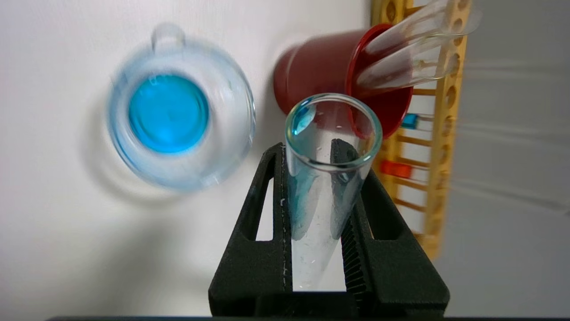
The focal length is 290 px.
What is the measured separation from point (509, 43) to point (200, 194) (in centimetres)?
45.6

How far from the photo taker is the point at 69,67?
161mm

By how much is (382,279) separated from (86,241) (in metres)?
0.190

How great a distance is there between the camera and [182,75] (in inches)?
7.85

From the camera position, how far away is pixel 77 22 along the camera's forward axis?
15.9 cm

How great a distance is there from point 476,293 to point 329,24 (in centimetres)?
53.2

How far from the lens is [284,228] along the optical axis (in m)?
0.097

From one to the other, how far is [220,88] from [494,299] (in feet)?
1.874

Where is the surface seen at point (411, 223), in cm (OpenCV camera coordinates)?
(21.3, 10.2, 49.6)

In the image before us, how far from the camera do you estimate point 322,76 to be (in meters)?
0.200

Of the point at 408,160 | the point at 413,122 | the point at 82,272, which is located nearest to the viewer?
the point at 82,272

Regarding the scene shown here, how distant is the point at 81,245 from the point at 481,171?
0.528m

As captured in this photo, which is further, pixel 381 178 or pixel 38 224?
pixel 381 178

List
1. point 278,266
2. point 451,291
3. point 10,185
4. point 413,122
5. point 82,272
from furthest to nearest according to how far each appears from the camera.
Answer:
point 451,291 → point 413,122 → point 82,272 → point 10,185 → point 278,266

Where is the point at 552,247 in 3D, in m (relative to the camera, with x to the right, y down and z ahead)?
(0.382, 0.120, 0.415)

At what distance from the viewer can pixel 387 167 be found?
0.361m

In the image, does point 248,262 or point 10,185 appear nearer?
point 248,262

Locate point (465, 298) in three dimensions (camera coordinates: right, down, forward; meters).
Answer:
(0.332, 0.251, 0.536)

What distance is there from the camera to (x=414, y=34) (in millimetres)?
159

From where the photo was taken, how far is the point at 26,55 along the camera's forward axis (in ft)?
0.487

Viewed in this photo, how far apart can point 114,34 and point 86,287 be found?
0.163 meters

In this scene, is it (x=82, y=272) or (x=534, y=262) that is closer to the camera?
(x=82, y=272)

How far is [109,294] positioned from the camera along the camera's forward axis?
0.202 meters
